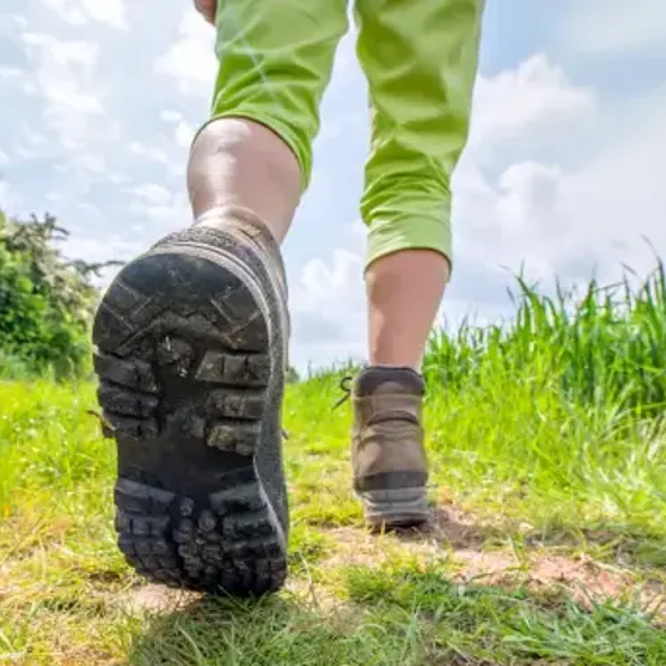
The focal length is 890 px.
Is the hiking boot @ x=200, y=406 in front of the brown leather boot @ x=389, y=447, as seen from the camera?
Yep
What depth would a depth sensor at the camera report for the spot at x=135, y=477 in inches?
22.8
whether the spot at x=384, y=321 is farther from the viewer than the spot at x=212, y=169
Yep
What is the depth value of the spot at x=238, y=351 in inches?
21.3
